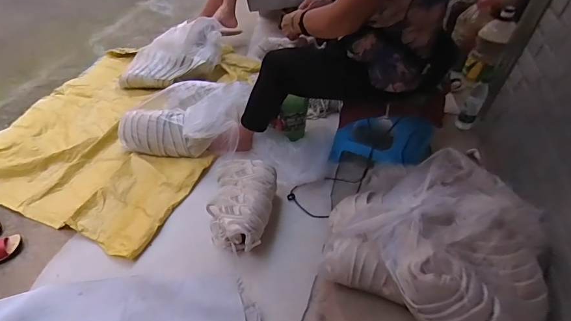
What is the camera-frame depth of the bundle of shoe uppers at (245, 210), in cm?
117.3
